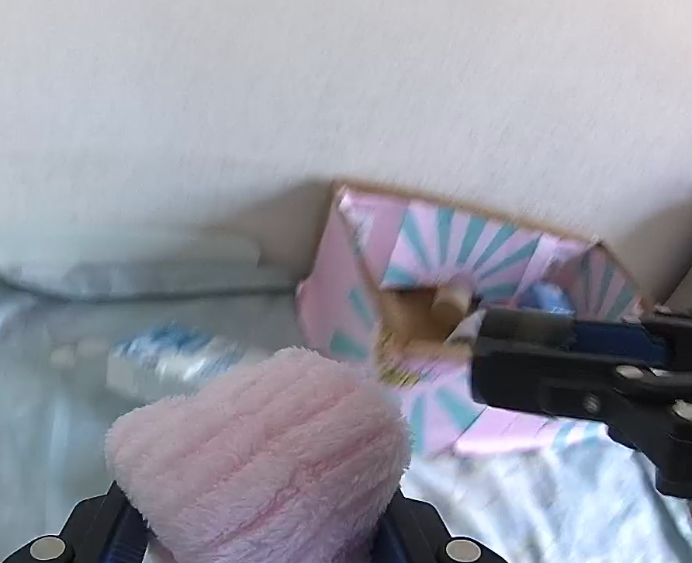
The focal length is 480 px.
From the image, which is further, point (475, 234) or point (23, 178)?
point (475, 234)

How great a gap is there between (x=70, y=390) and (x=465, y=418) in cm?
26.7

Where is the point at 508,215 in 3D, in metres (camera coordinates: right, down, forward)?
(0.151, -0.064, 0.424)

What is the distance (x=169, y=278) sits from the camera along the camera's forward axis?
36.8 centimetres

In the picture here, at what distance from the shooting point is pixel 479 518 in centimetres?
29.4

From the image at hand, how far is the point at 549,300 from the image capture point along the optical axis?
0.408 metres

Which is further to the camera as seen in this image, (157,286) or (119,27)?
(157,286)

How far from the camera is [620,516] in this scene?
34.4 cm

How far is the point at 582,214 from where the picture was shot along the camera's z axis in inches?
17.44

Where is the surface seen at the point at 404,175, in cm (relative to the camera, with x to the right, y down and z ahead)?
(4.9, -8.6, 38.0)

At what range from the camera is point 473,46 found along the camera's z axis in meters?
0.323

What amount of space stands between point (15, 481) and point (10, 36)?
0.959 ft

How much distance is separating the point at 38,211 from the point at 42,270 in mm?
50

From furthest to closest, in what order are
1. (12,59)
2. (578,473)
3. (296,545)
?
(578,473), (12,59), (296,545)

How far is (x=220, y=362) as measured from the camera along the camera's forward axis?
28.2 centimetres

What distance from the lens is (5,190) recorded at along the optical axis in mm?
291

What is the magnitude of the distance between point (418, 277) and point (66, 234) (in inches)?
11.88

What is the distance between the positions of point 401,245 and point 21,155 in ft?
1.018

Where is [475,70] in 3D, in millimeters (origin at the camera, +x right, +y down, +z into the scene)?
(105, -164, 336)

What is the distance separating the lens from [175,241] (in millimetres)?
365

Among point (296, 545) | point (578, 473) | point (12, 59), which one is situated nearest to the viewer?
point (296, 545)

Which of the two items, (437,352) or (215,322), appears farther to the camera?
(215,322)

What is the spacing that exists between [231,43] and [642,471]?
20.27 inches
